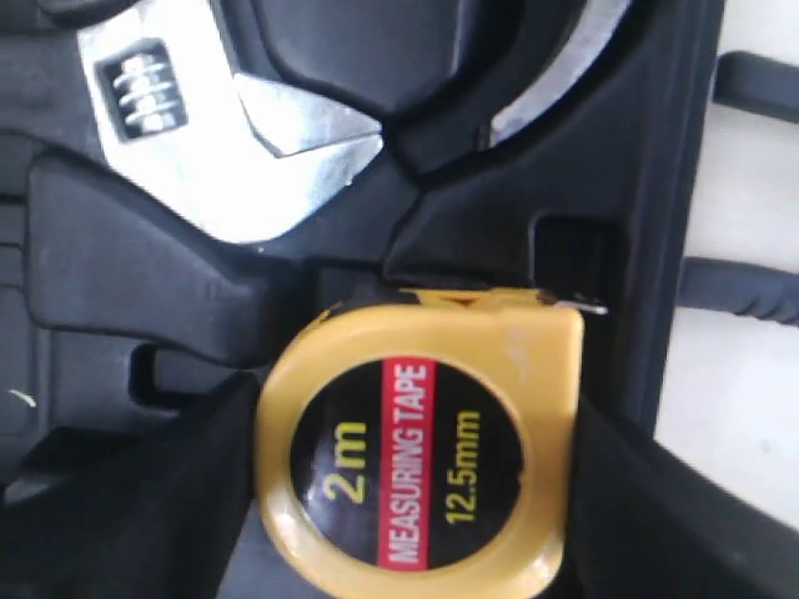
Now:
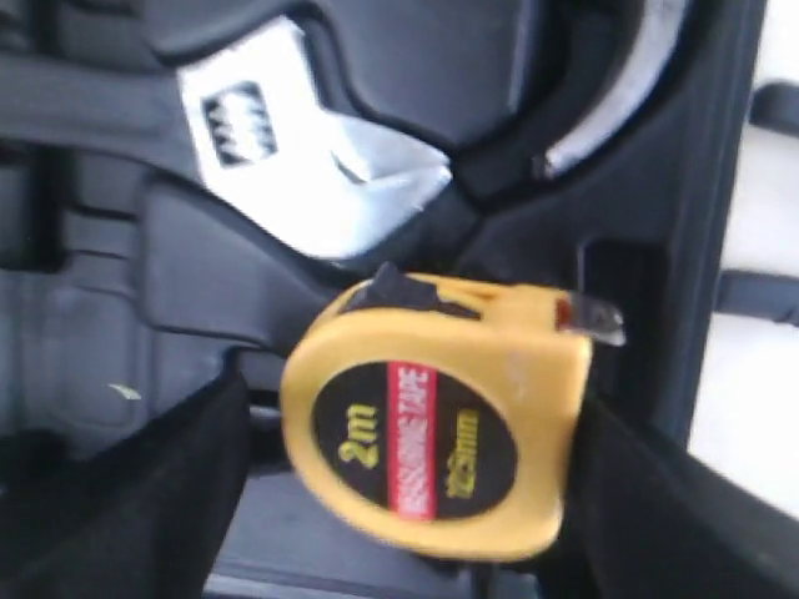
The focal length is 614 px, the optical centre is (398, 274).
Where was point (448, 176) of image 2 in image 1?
[382, 147]
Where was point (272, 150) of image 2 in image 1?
[182, 120]
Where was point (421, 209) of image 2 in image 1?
[351, 184]
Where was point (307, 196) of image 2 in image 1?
[223, 172]
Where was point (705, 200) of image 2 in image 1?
[667, 169]
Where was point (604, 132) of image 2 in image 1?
[554, 95]
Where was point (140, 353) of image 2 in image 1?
[45, 360]
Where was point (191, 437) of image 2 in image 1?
on the gripper
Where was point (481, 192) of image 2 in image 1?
[423, 169]
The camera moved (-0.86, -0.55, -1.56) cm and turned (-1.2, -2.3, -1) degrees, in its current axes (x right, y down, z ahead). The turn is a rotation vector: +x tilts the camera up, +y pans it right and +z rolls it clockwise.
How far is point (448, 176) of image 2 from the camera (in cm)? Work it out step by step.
Same point in image 1: (382, 147)
Lens distortion: small
With the camera's turn undone = (382, 147) rotated by (1.2, 2.3, 1) degrees = (409, 134)
Shift in y = 134 - 176 = -42 px
Pixels from centre = 134 - 274 = -140 px
Depth = (focal length * move down - pixels from centre * move ahead) / shift = (614 * (-0.55) - (-140) * (-1.56)) / (-42) = (-337.7 - 218.4) / (-42) = -556.1 / (-42) = 13.2 cm
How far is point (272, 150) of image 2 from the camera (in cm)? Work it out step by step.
Same point in image 1: (182, 120)
Lens distortion: small
With the camera's turn undone = (182, 120) rotated by (1.2, 2.3, 1) degrees = (211, 105)
Shift in x = 211 - 272 = -61 px
Pixels from centre = 211 - 398 = -187 px
Depth = (focal length * move right - pixels from centre * move ahead) / shift = (614 * (-0.86) - (-187) * (-1.56)) / (-61) = (-528.04 - 291.72) / (-61) = -819.76 / (-61) = 13.4 cm
